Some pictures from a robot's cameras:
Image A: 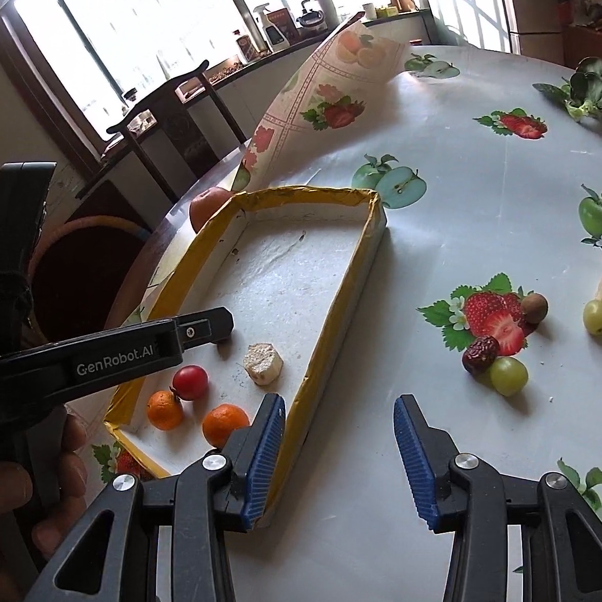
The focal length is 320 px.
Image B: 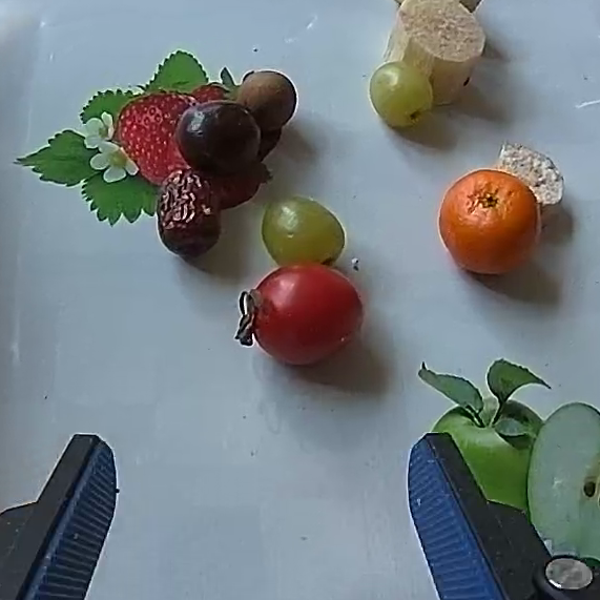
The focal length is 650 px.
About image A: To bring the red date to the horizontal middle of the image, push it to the left.
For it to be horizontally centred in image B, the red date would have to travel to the right.
